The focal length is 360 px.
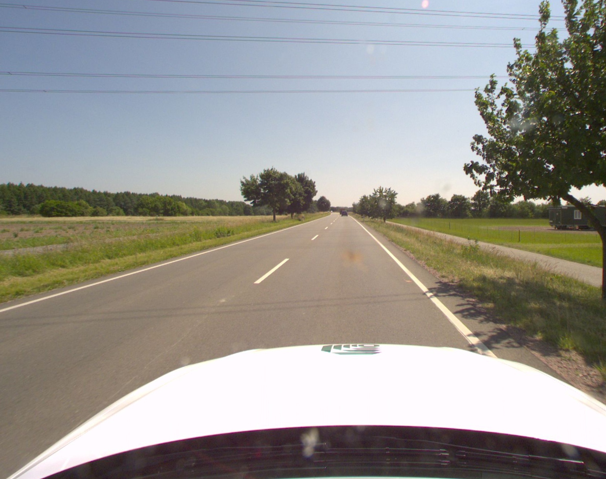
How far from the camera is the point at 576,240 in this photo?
89.0ft

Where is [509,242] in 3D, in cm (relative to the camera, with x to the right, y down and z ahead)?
(1668, 26, 2703)

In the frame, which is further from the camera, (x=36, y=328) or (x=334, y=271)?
(x=334, y=271)

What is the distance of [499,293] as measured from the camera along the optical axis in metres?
6.24

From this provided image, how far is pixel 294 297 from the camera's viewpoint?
650 centimetres

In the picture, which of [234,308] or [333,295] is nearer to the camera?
[234,308]

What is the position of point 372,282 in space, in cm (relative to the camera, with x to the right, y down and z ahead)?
(155, 90, 768)

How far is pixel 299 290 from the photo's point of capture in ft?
23.4

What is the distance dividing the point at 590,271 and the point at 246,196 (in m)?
38.3

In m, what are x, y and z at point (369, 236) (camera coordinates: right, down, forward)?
(4.08, -0.19, 21.12)

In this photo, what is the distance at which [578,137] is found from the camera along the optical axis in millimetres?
5368

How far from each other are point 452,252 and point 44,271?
1232cm

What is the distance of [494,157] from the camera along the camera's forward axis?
7.91 metres

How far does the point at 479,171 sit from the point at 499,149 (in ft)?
2.05

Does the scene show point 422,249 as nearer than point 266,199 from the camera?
Yes

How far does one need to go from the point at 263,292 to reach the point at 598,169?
6.08 m

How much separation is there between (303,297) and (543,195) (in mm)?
5269

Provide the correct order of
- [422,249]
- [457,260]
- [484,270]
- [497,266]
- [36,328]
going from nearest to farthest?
[36,328] < [484,270] < [497,266] < [457,260] < [422,249]

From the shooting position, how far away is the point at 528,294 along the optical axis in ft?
19.9

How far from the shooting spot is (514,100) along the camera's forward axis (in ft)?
19.9

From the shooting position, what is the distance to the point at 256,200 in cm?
4665

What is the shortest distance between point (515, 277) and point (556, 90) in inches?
171

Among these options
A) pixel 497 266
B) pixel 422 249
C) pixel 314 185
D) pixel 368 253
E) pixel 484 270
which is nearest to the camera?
pixel 484 270
